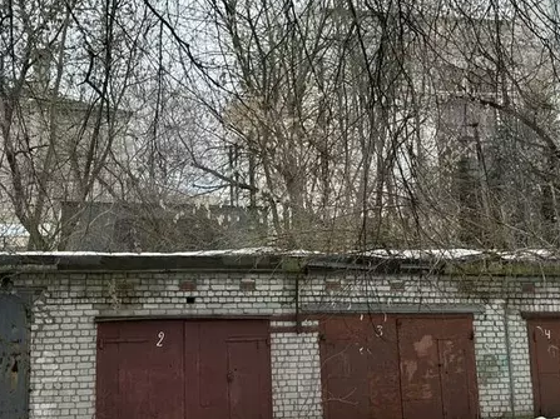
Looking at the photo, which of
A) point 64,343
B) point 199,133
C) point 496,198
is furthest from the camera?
point 64,343

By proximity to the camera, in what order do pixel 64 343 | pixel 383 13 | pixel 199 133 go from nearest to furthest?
pixel 383 13, pixel 199 133, pixel 64 343

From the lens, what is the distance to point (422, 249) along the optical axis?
18.2 feet

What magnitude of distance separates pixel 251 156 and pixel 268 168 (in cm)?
33

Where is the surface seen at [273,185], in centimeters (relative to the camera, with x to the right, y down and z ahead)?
(-7, -26, 951)

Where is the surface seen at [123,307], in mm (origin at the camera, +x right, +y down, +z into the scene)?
(-2184, 1354, 12523)

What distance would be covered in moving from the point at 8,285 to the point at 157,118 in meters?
7.96

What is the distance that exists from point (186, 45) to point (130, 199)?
7843 millimetres

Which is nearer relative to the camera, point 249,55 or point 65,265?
point 249,55

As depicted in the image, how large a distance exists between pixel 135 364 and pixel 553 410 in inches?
269

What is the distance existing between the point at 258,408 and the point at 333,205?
244 inches

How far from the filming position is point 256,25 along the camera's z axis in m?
4.56

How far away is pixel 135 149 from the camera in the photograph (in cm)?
584

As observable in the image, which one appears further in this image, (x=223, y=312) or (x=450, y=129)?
(x=223, y=312)

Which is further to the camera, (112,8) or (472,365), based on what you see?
(472,365)

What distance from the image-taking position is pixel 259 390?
13028 mm

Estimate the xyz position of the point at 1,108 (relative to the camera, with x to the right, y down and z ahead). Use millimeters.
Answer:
(-1569, -573, 5002)

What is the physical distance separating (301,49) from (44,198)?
10.6 ft

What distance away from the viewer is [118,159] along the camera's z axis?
672cm

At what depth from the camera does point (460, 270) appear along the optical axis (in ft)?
46.7

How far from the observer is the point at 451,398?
1400 cm

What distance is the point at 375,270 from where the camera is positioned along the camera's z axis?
13126mm

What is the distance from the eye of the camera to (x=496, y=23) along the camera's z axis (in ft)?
14.9
